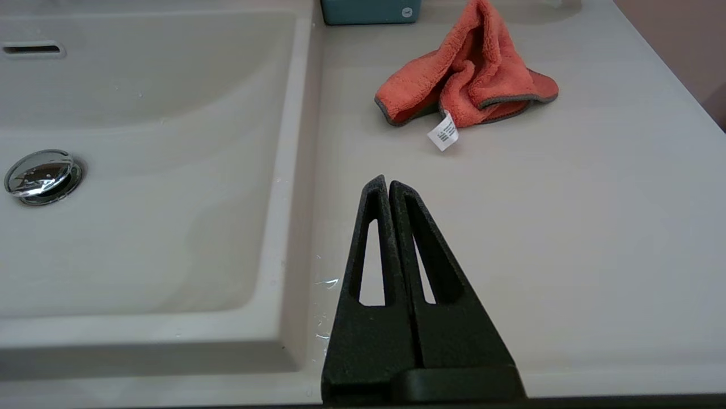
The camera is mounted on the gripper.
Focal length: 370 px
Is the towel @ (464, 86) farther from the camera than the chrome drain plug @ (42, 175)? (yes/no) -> no
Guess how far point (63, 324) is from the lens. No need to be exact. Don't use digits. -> nineteen centimetres
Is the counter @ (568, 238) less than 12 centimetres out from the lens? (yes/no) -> no
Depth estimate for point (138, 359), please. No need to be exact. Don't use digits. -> twenty centimetres
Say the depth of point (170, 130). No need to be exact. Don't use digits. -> forty centimetres
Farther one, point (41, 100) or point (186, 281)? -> point (41, 100)
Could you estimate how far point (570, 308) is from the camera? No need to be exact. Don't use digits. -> twenty-three centimetres
